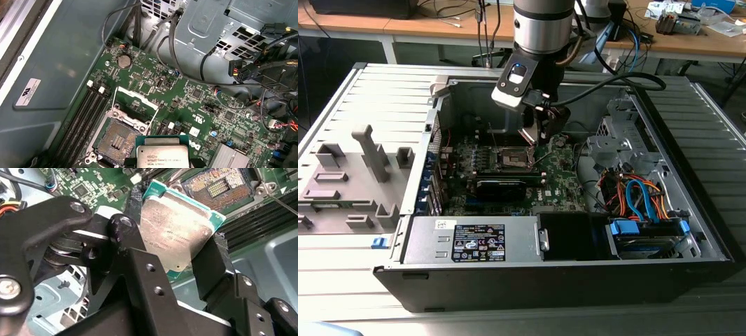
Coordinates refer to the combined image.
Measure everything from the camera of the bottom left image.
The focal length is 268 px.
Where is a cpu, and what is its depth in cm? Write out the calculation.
Location: (176, 231)
Edges: (142, 199), (200, 249)
Apparent size = sqrt((200 - 142)**2 + (249 - 199)**2) = 77 px
True size ~ 4.3 cm
Depth = focal length * true size / apparent size = 268 * 4.3 / 77 = 15.0 cm
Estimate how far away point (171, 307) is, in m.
0.077
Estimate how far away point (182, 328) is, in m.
0.072
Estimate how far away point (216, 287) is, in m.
0.128
